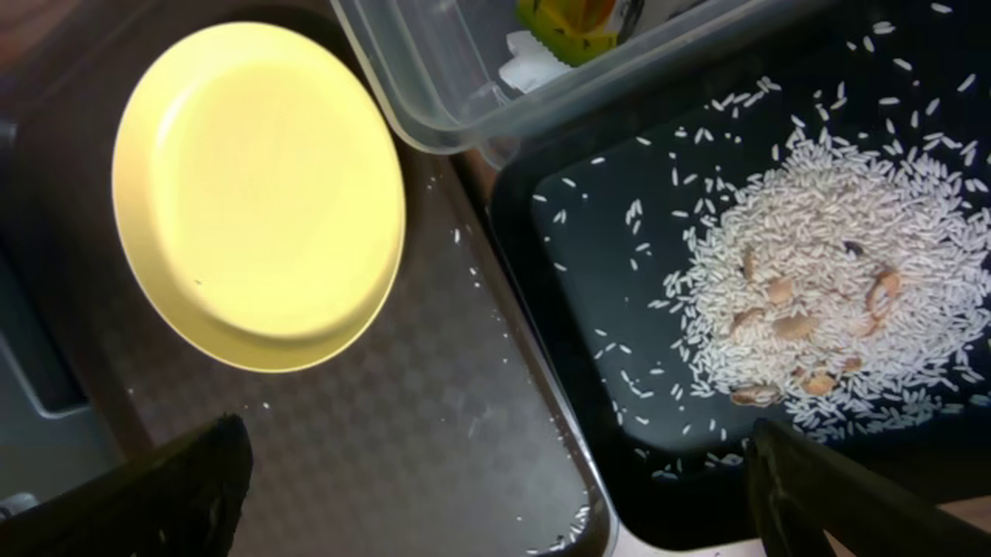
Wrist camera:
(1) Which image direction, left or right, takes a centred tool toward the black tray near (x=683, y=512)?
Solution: right
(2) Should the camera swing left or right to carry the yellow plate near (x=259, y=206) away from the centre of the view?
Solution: right
